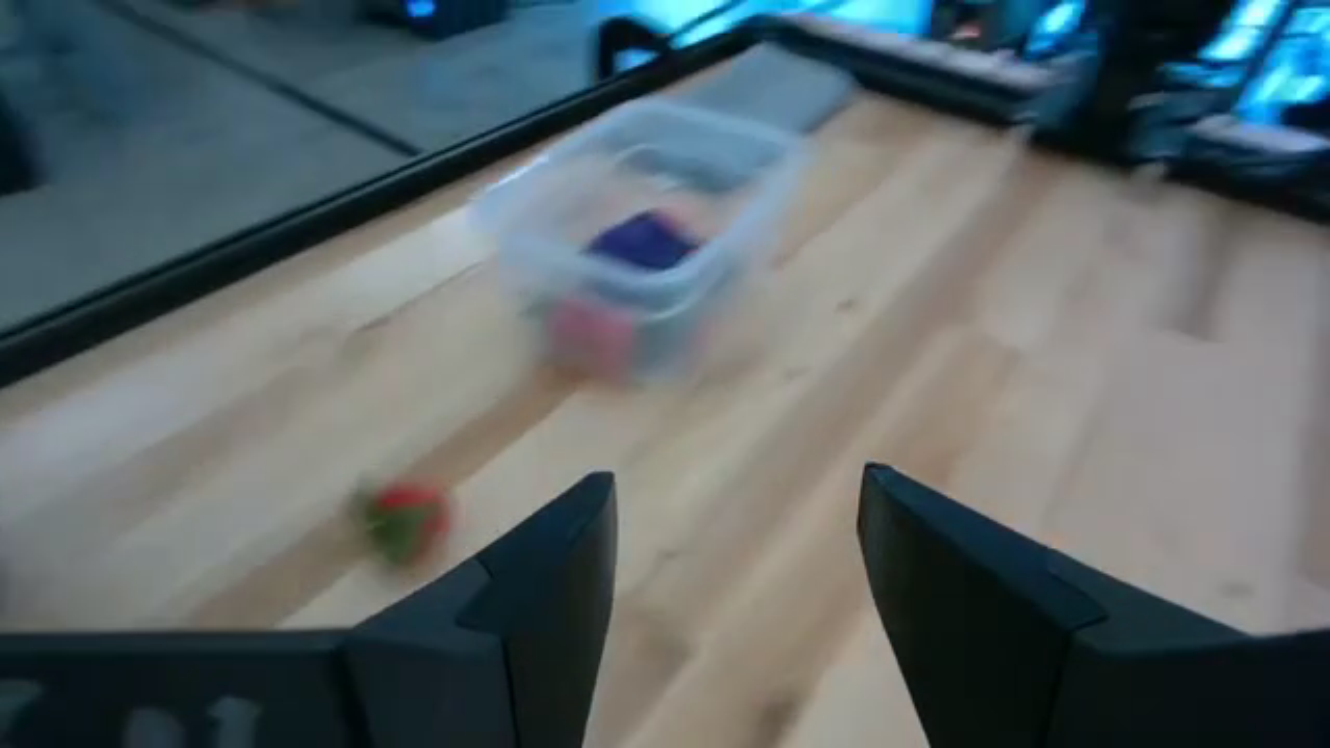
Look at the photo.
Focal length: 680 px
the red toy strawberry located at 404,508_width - 0.03 m
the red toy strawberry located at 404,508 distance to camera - 0.27 m
